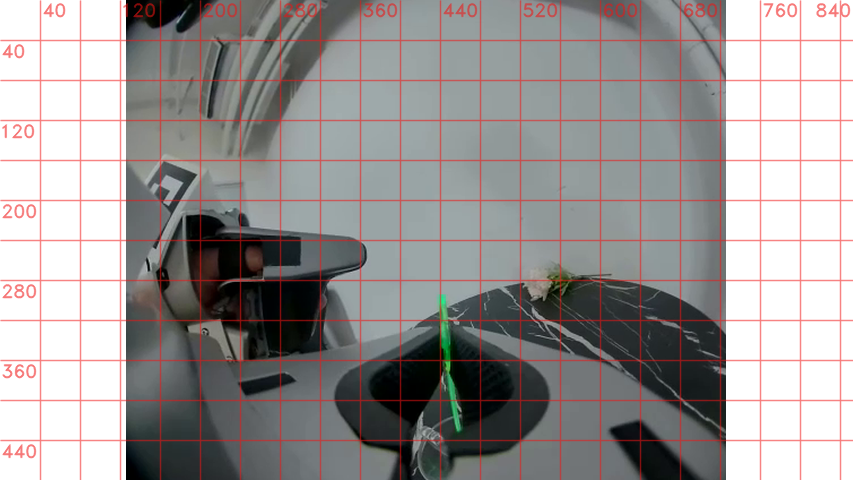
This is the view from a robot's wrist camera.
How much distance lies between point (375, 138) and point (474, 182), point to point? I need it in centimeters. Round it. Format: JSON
{"answer_cm": 56}
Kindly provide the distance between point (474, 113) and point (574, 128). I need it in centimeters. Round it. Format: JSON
{"answer_cm": 36}
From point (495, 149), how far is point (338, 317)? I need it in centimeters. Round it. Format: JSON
{"answer_cm": 169}
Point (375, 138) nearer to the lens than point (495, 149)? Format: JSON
{"answer": false}
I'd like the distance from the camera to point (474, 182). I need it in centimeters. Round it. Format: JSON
{"answer_cm": 61}
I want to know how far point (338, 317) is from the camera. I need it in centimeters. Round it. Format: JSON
{"answer_cm": 140}
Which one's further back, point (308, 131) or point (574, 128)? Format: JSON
{"answer": "point (308, 131)"}
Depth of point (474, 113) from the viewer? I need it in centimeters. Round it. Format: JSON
{"answer_cm": 54}
